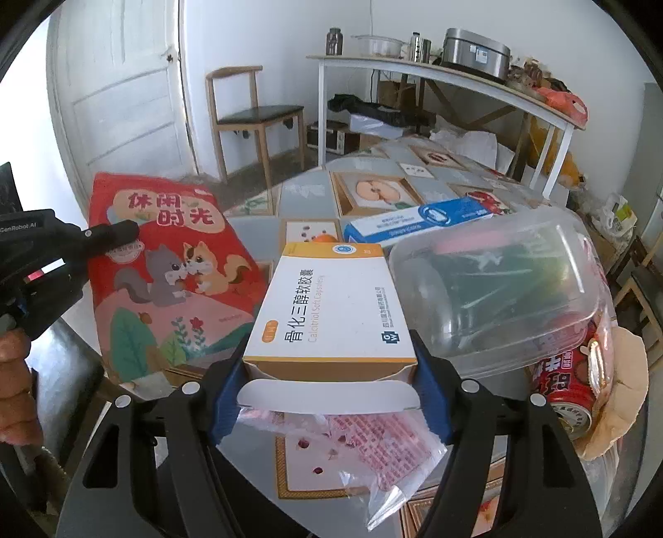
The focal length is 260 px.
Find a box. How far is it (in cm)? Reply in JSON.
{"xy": [330, 320], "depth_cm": 10.7}
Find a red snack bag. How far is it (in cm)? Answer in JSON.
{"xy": [166, 275], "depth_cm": 15.1}
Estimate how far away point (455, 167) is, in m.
0.493
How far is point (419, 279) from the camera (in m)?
0.141
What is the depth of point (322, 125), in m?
1.183
